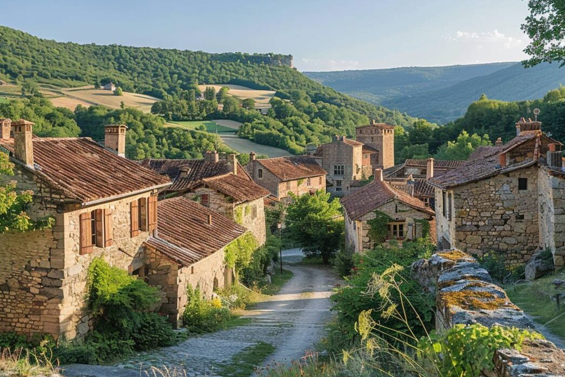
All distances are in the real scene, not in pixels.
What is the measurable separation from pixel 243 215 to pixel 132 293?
15450 millimetres

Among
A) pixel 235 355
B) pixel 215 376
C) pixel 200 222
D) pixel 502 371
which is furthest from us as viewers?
pixel 200 222

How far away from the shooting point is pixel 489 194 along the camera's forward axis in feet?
67.4

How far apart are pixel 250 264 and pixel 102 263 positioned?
13.2 m

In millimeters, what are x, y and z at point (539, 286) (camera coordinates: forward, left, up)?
(14743, -6727, -2572)

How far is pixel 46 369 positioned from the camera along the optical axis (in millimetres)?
7598

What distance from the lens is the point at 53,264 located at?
535 inches

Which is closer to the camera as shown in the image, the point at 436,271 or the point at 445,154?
the point at 436,271

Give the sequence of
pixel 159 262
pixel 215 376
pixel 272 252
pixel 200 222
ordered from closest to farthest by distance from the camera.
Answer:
1. pixel 215 376
2. pixel 159 262
3. pixel 200 222
4. pixel 272 252

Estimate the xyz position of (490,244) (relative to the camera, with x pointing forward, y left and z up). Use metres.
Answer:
(20.64, -7.60, -2.05)

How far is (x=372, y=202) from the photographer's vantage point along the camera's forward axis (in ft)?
102

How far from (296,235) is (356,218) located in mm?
12009

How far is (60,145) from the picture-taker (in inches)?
676

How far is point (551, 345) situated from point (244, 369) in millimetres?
9024

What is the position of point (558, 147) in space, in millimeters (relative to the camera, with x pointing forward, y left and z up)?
(20201, -9857, 1449)

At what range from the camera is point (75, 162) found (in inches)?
636

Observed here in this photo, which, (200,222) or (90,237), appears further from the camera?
(200,222)

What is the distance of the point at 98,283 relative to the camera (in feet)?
48.3

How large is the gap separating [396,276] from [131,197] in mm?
9281

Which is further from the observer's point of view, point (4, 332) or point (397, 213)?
point (397, 213)

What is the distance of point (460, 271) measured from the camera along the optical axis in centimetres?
797

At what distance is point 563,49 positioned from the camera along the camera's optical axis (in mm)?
15966

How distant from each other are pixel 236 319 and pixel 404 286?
1166cm
